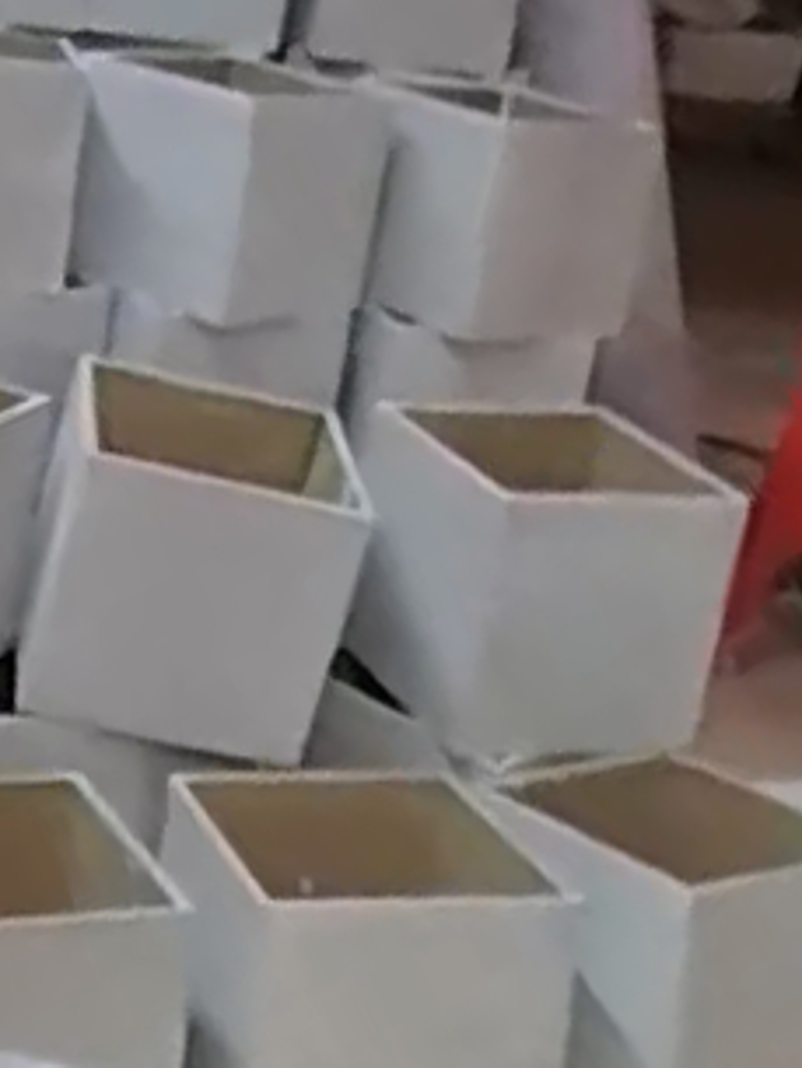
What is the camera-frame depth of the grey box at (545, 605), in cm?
82.2
